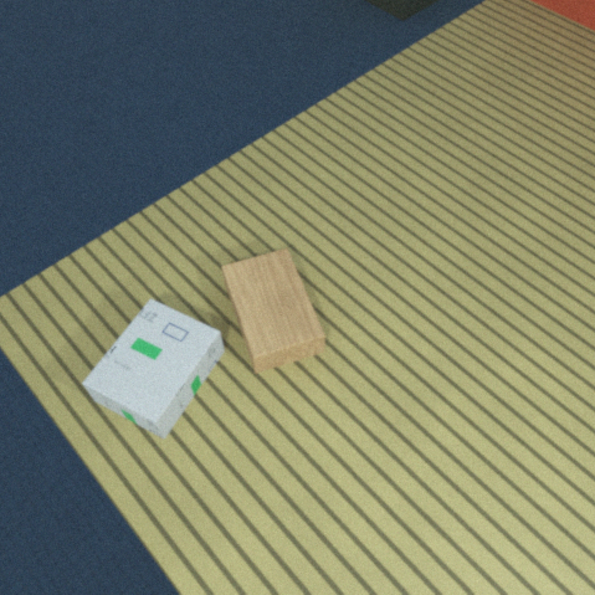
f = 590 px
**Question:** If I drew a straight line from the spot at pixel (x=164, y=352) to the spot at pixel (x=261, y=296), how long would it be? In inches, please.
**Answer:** 4

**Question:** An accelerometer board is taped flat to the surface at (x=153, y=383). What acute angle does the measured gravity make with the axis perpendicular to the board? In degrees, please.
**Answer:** 0

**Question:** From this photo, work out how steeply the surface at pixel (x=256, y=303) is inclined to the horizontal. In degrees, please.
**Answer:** 0

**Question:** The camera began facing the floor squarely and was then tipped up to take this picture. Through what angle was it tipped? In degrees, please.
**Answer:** 34

